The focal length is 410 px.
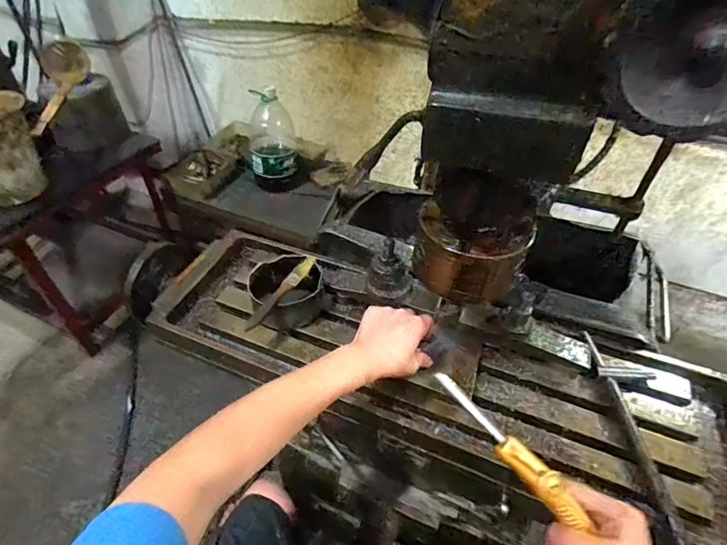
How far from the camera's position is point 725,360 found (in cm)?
180.9

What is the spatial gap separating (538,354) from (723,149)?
1.251 metres

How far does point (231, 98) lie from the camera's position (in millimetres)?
1893

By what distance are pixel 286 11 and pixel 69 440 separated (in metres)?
1.740

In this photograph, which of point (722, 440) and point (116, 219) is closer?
point (722, 440)

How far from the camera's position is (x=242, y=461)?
0.328 metres

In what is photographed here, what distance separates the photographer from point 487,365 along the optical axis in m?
0.581

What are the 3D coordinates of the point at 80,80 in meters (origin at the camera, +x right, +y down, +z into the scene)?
(-0.940, -0.636, 1.275)

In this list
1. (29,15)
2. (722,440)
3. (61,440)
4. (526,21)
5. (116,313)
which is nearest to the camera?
(526,21)

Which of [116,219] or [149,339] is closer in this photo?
[149,339]

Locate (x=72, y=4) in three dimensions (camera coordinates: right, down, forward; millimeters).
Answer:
(-1314, -1204, 1728)

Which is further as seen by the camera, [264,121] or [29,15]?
[29,15]

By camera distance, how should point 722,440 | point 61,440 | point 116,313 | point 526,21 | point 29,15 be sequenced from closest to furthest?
point 526,21 < point 722,440 < point 61,440 < point 116,313 < point 29,15

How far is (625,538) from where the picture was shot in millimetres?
343

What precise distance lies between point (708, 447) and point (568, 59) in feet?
1.758

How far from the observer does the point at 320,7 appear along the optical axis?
1.523m

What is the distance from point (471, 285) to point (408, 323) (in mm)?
80

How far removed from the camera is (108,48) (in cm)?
174.2

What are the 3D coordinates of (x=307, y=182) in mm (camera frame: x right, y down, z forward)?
(-235, -368, 1667)

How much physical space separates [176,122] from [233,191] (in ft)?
2.319

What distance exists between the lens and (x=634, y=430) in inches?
20.29

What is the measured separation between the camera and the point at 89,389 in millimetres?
1378

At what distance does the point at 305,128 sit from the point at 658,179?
4.428 ft
